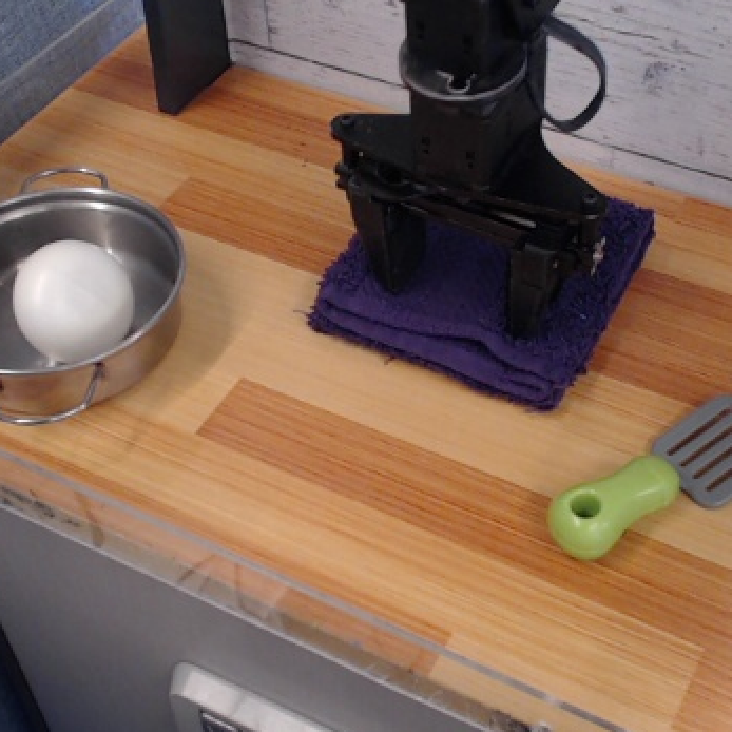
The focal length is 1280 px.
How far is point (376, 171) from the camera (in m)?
0.451
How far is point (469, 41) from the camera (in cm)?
37.8
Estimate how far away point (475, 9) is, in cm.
36.8
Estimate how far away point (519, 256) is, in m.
0.430
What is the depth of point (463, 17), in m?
0.373
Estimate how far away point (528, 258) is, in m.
0.429
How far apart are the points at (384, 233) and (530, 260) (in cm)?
6.0
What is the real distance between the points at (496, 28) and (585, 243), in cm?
8.4
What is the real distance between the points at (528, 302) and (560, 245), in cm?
2.8
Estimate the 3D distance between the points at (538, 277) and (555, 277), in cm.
0.7
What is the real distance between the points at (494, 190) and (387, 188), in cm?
4.7
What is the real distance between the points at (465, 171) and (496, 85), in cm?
3.8
